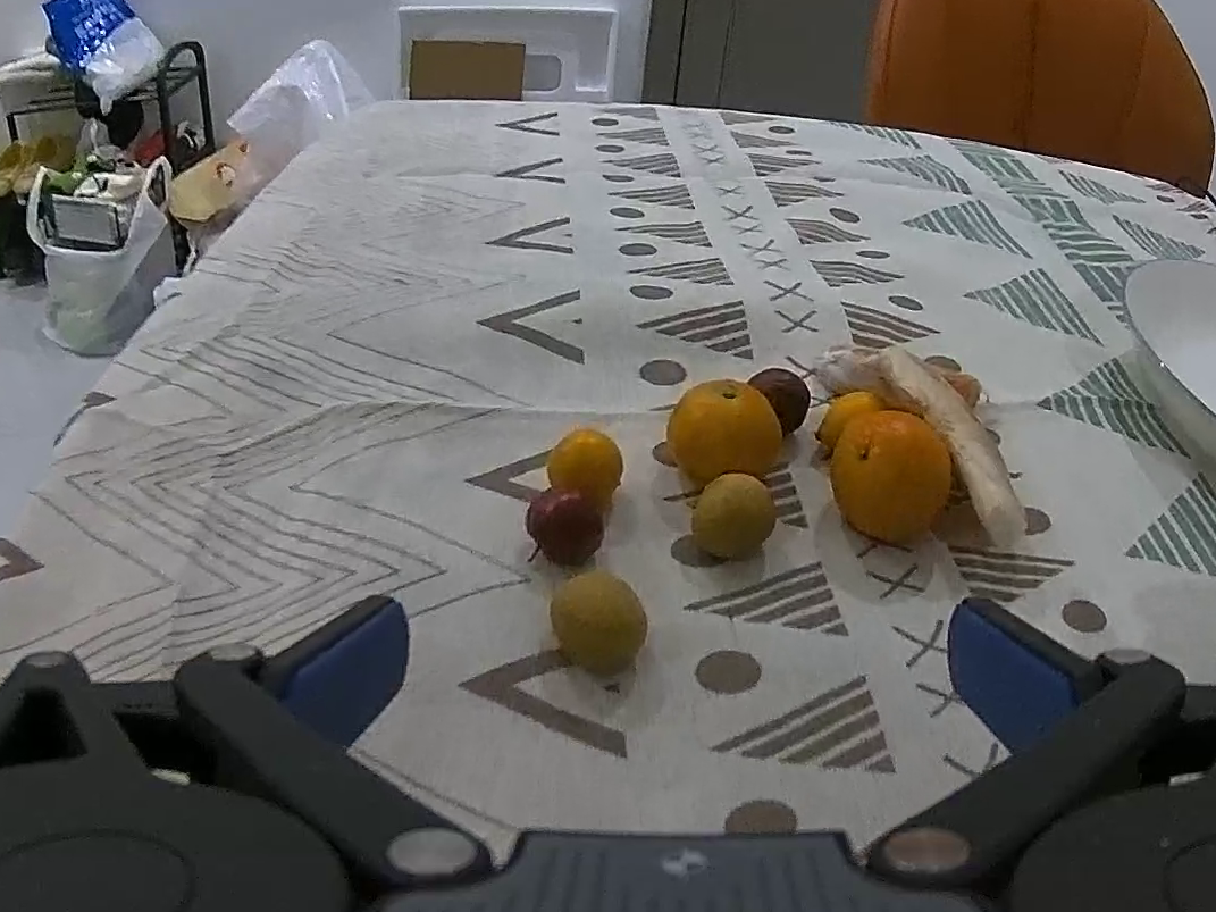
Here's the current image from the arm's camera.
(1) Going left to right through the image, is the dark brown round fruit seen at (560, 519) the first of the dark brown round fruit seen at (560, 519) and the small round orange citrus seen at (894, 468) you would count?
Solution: Yes.
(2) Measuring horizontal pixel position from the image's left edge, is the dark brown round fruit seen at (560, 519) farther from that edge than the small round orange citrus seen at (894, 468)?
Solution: No.
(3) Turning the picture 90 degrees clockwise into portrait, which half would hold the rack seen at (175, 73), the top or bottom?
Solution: Top.
